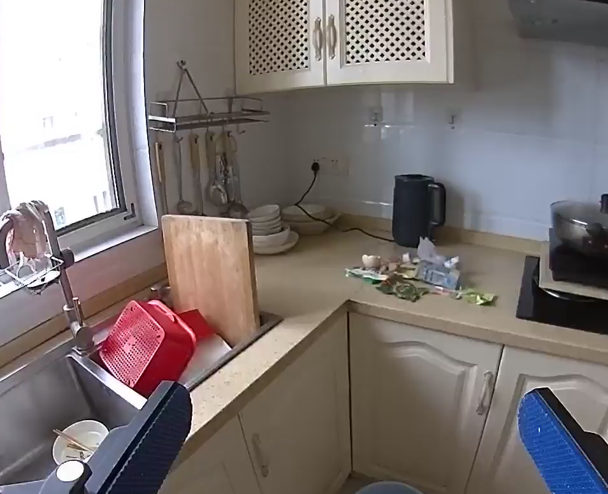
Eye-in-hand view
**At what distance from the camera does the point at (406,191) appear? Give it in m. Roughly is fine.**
Around 1.4 m.

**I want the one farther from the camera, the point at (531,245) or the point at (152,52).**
The point at (531,245).

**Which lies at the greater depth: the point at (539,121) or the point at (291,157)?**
The point at (291,157).

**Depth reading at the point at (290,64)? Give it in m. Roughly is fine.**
Around 1.3 m.

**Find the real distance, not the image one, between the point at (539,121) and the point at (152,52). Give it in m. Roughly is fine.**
Around 1.3 m.

